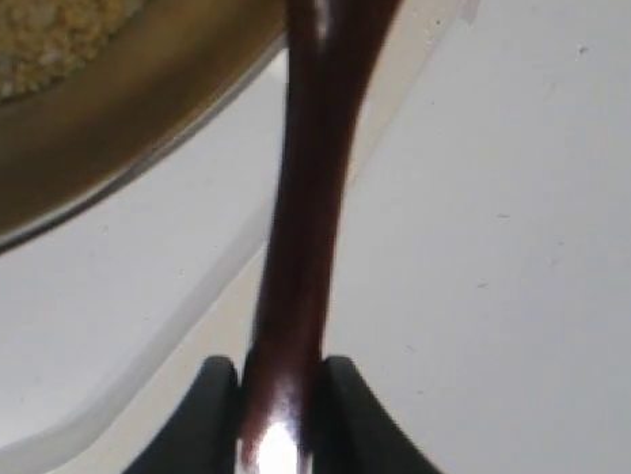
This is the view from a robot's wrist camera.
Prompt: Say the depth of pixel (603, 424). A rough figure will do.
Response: 0.39 meters

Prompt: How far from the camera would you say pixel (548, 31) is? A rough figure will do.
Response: 0.34 meters

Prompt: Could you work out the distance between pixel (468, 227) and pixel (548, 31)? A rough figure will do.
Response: 0.12 meters

